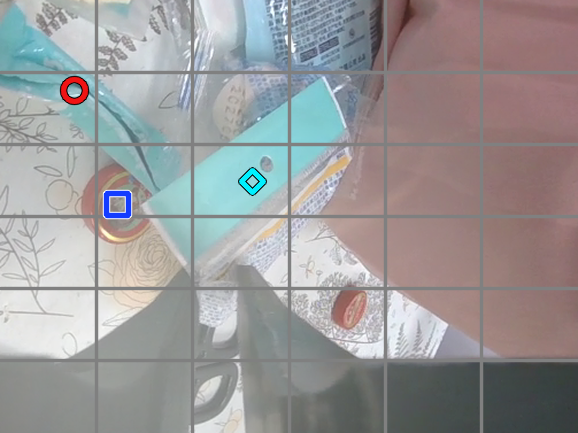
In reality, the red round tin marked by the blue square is one inch wide.
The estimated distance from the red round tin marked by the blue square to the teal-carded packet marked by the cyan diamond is two inches.
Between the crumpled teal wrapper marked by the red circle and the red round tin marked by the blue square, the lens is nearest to the crumpled teal wrapper.
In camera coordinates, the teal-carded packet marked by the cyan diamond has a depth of five inches.
